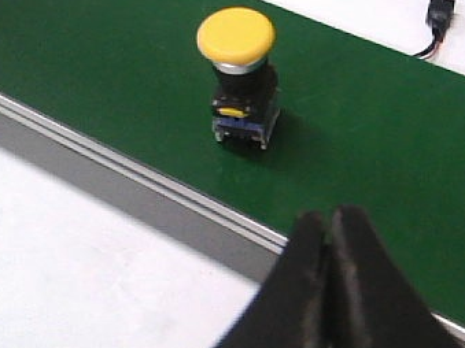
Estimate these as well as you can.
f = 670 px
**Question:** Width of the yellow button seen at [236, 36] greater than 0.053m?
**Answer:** no

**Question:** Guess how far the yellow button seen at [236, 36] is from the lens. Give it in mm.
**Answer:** 322mm

